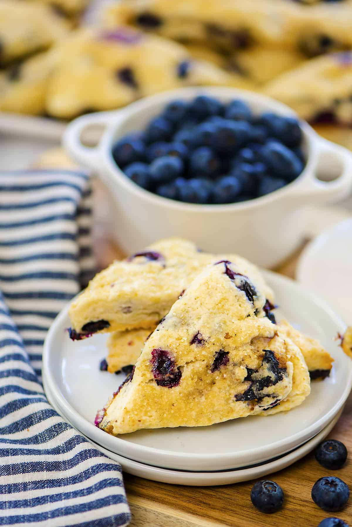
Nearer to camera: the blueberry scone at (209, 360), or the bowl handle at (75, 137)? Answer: The blueberry scone.
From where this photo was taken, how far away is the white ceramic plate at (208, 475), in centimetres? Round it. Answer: 37 cm.
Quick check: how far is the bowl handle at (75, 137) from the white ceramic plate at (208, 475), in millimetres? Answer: 246 mm.
